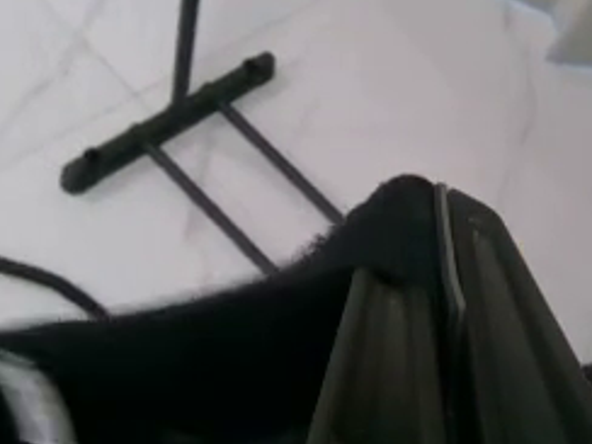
**Question:** Depth to pixel (44, 229), please.
(A) 208.5 cm
(B) 112.4 cm
(C) 386.8 cm
**Answer:** (B) 112.4 cm

**Question:** Looking at this photo, is pixel (3, 180) or pixel (450, 139) farther from where the picture was taken?
(A) pixel (3, 180)
(B) pixel (450, 139)
**Answer:** (B) pixel (450, 139)

**Question:** Tell me the distance from the viewpoint to pixel (137, 195).
(A) 118.4 cm
(B) 60.2 cm
(C) 30.6 cm
(D) 15.6 cm
**Answer:** (A) 118.4 cm

**Question:** How far away does pixel (527, 42) sit from the point where this was shot?
(A) 153.1 cm
(B) 642.6 cm
(C) 313.7 cm
**Answer:** (A) 153.1 cm

**Question:** Next, the distance between pixel (527, 42) and pixel (3, 180).
(A) 99.6 cm
(B) 158.2 cm
(C) 251.5 cm
**Answer:** (A) 99.6 cm

